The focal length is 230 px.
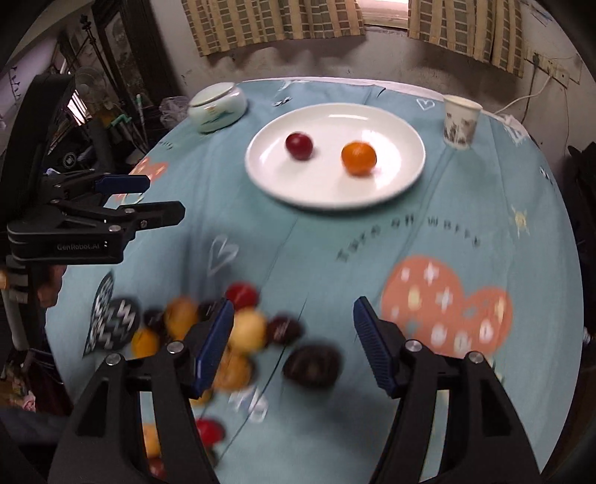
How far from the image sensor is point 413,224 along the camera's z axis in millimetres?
234

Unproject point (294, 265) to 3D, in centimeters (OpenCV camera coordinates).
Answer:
(-0.1, 2.3, 23.7)

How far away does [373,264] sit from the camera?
0.723ft

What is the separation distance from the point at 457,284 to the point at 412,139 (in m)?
0.210

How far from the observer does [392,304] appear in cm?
19.5

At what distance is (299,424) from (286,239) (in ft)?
0.631

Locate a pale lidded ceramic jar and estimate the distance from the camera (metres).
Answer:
(218, 106), 0.390 metres

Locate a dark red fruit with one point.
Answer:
(299,146)

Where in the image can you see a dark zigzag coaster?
[117, 324]

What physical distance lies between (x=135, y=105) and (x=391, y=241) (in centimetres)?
195.1

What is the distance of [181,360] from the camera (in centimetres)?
6.4

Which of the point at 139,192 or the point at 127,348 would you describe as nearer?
the point at 139,192

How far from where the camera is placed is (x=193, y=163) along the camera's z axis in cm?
38.1

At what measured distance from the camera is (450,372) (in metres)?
0.057

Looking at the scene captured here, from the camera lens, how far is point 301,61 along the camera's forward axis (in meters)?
0.844

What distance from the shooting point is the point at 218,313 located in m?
0.093

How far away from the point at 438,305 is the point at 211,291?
0.237 metres

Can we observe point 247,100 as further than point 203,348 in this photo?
Yes

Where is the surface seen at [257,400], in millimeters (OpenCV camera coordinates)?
(-34, 144, 172)

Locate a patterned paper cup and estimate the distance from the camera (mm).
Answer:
(460, 123), 249 mm

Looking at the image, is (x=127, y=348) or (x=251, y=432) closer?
(x=251, y=432)

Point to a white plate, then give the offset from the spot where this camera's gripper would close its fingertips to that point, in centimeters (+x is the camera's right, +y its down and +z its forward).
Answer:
(335,194), offset (4.8, -9.7, 14.3)
